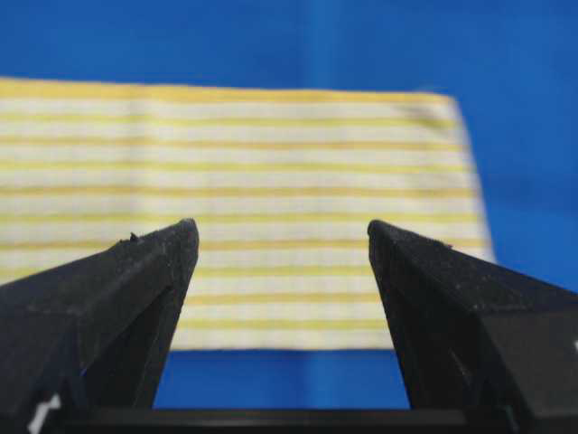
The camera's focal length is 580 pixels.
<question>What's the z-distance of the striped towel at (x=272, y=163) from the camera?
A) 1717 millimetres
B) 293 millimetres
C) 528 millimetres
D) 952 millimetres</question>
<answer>B</answer>
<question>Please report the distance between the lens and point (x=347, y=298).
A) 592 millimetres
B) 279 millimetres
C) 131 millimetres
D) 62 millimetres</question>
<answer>B</answer>
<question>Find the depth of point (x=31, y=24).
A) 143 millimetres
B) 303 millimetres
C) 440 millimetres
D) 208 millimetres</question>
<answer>B</answer>
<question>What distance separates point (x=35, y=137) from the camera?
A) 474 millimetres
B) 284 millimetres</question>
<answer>B</answer>
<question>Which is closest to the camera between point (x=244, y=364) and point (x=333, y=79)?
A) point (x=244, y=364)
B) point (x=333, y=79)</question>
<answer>A</answer>
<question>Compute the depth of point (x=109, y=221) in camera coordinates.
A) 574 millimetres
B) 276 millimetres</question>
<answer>B</answer>
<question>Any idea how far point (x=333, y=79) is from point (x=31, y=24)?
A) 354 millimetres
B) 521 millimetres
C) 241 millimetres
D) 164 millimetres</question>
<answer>D</answer>
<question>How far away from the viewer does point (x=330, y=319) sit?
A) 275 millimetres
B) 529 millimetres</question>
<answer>A</answer>
